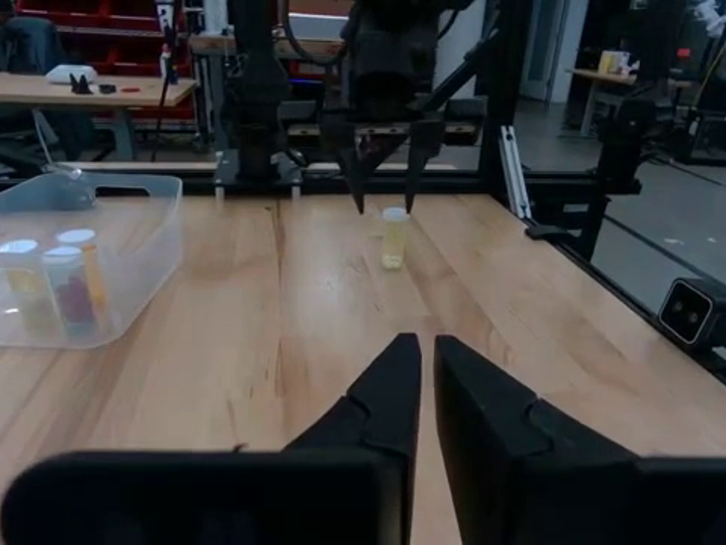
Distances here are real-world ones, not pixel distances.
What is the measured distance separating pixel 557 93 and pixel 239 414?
5.38 m

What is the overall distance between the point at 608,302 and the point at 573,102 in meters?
5.10

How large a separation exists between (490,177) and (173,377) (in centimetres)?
57.3

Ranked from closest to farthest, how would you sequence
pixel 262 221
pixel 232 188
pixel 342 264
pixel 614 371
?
pixel 614 371 → pixel 342 264 → pixel 262 221 → pixel 232 188

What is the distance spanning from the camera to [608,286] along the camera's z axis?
0.51m

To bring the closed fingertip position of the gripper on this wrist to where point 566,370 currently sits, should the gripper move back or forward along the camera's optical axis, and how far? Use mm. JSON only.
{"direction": "forward", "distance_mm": 269}

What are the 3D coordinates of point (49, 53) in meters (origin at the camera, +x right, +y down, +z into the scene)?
(-2.202, -1.536, 3.547)

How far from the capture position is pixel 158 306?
1.449 ft

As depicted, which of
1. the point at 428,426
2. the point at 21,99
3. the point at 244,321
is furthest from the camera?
the point at 21,99

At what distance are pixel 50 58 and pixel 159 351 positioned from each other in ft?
13.39

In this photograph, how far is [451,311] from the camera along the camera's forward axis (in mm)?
451

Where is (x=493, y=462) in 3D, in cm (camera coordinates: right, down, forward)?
(1.8, 2.6, 6.6)

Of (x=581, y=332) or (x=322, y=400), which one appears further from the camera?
(x=581, y=332)

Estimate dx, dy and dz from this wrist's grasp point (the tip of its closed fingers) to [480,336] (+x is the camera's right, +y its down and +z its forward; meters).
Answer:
(0.085, 0.035, 0.307)

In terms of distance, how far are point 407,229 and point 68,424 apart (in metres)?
0.43

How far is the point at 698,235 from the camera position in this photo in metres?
2.68

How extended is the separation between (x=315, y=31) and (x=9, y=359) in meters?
2.21

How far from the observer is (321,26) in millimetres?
2239

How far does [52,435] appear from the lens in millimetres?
302

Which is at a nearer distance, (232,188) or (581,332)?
(581,332)

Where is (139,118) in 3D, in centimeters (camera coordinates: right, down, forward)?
(-130.0, -89.6, 292.6)

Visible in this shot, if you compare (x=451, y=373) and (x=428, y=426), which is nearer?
(x=451, y=373)

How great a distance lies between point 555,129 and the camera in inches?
172.08

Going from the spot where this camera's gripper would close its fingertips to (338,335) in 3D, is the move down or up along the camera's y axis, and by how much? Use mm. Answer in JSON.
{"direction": "down", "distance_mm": 32}

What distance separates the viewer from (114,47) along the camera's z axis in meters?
3.68

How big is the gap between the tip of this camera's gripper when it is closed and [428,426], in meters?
0.23

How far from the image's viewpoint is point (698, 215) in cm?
301.3
